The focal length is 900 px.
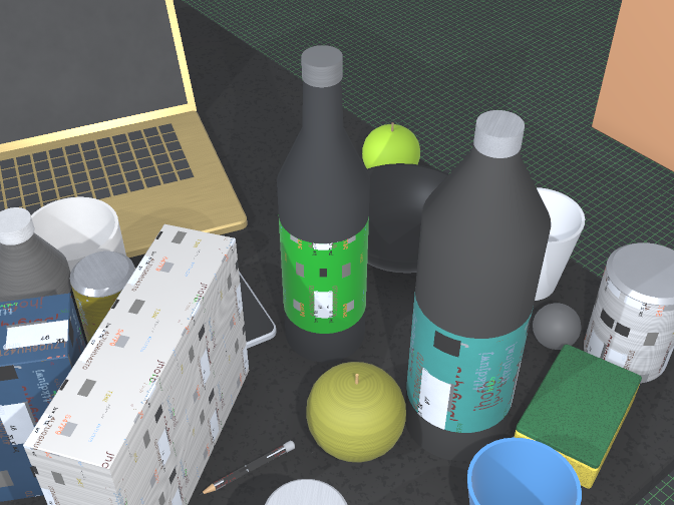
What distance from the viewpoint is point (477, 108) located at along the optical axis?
2174 millimetres

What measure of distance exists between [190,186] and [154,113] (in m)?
0.147

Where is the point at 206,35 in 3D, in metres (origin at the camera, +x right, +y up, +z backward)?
(-0.185, 0.307, -1.260)

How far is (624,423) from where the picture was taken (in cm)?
78.3

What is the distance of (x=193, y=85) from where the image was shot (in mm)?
1167

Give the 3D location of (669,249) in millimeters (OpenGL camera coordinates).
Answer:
(284, 2, -780)

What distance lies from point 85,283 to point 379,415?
25.8 centimetres

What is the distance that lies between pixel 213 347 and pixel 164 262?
0.258 ft

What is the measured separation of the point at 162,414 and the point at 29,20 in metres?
0.598

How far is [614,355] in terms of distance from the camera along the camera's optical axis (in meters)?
0.794

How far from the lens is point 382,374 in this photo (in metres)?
0.732

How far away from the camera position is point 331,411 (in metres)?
0.708

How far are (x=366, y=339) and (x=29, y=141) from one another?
49.1 cm

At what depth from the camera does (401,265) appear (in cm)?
86.1

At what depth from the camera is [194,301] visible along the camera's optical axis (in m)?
0.656

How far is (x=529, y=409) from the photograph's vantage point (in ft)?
2.458

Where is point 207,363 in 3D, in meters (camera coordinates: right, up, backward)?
(-0.102, -0.087, -0.699)

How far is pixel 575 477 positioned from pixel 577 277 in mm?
298
